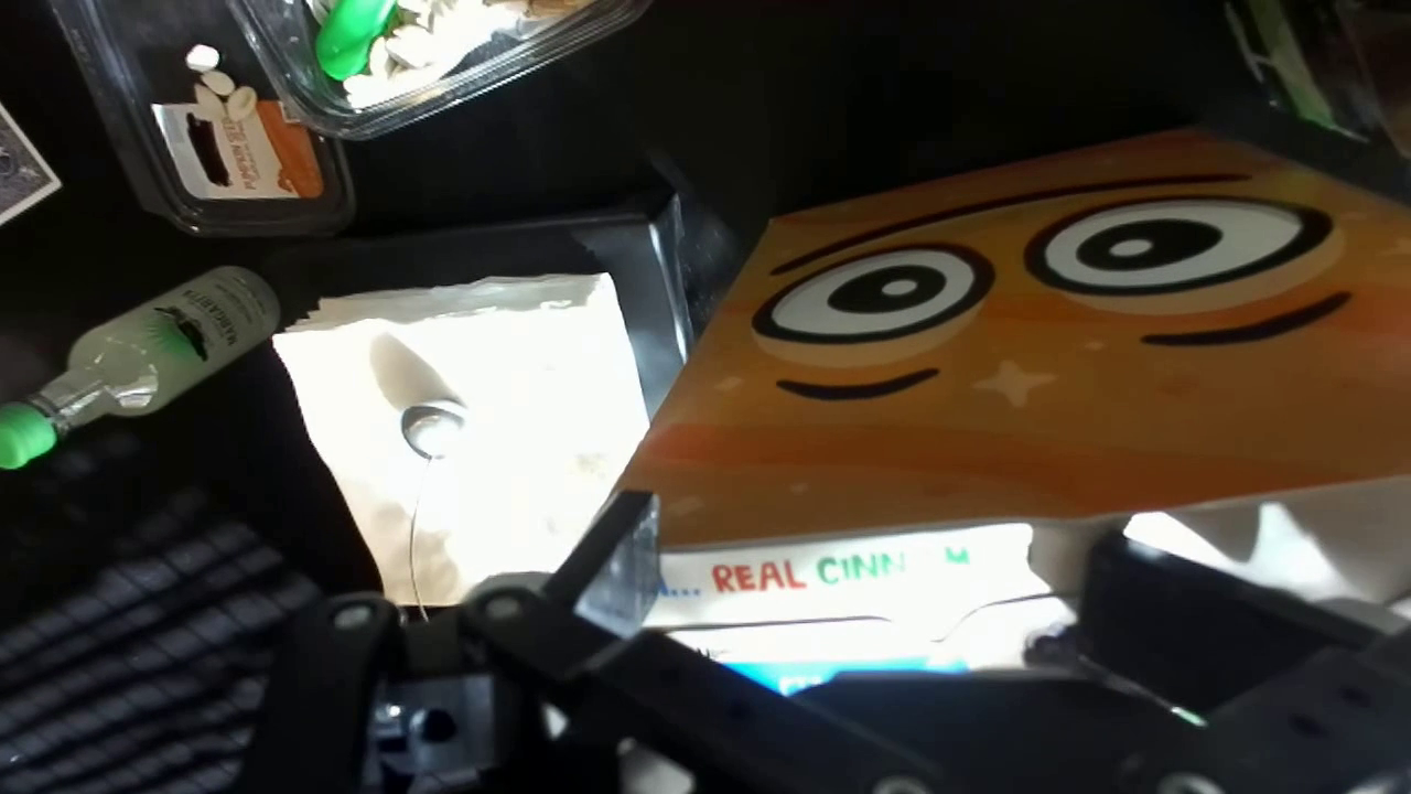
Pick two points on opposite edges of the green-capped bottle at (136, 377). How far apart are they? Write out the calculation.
True span: about 5.1 cm
Endpoints: (108, 321), (153, 411)
Span in the image = sqrt((153 - 108)^2 + (411 - 321)^2) = 101 px
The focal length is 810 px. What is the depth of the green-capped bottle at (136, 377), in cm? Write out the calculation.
Distance from the camera = focal length * true span / span in the image = 810 * 5.1 / 101 = 40.9 cm
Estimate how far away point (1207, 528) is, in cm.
12.4
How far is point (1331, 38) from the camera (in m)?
0.256
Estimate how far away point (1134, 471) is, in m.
0.135
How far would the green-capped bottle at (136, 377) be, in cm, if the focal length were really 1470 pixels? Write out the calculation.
Distance from the camera = focal length * true span / span in the image = 1470 * 5.1 / 101 = 74.2 cm
